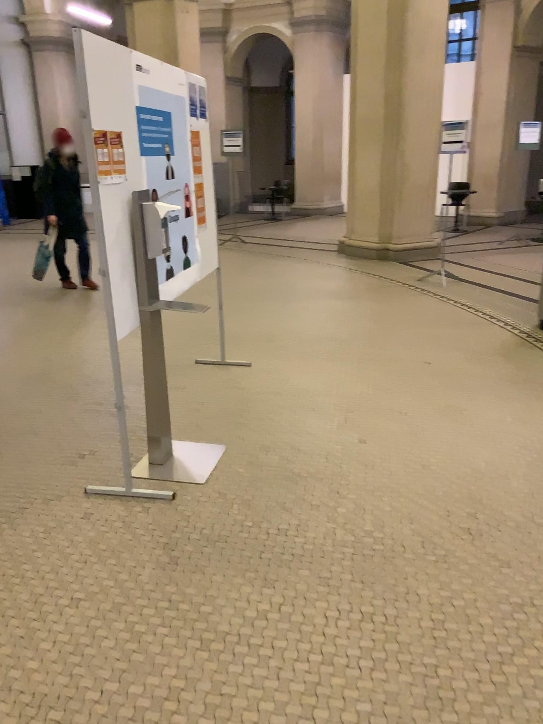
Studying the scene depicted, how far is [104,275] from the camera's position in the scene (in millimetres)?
2534

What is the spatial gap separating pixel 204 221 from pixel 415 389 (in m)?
1.76

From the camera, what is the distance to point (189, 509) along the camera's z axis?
106 inches

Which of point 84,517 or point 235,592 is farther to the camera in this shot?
point 84,517

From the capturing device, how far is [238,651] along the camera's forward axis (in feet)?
6.33

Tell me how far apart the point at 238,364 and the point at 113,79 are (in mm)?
2355

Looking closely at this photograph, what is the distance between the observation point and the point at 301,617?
6.79ft

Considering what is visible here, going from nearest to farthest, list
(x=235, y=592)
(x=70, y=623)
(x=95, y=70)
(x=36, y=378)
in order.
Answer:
1. (x=70, y=623)
2. (x=235, y=592)
3. (x=95, y=70)
4. (x=36, y=378)

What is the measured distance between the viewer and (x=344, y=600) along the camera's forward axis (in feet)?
7.03

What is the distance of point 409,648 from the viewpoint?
1.93m

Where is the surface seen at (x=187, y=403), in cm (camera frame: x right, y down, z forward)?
(-53, 26, 380)

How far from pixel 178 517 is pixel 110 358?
749mm

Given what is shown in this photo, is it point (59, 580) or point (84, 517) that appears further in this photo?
point (84, 517)

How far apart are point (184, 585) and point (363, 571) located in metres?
0.67

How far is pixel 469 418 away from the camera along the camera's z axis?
353 cm

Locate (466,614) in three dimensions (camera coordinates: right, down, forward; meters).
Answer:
(0.66, 0.86, 2.06)

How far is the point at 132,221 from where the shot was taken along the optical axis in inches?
104

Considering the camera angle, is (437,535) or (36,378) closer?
(437,535)

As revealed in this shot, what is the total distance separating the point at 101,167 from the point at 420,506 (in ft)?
6.48

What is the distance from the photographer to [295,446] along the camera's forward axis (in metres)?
3.24

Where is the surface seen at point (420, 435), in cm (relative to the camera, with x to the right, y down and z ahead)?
(82, 40, 332)

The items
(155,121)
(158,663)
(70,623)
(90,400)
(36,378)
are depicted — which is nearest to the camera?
(158,663)

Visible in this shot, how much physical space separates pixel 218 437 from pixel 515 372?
2221mm
